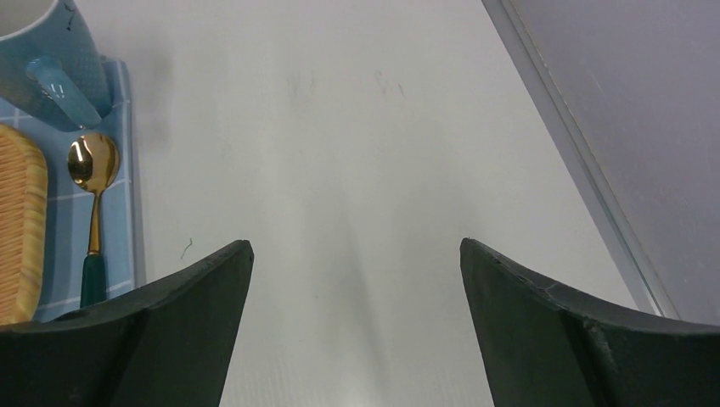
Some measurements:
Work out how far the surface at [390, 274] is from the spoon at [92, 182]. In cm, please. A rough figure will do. 24 centimeters
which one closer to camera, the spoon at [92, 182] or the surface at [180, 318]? the surface at [180, 318]
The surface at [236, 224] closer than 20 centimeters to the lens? no
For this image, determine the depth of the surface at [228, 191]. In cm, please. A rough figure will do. 30 centimeters
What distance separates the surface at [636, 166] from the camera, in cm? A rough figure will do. 40 centimeters
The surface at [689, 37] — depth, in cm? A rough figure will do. 34 centimeters
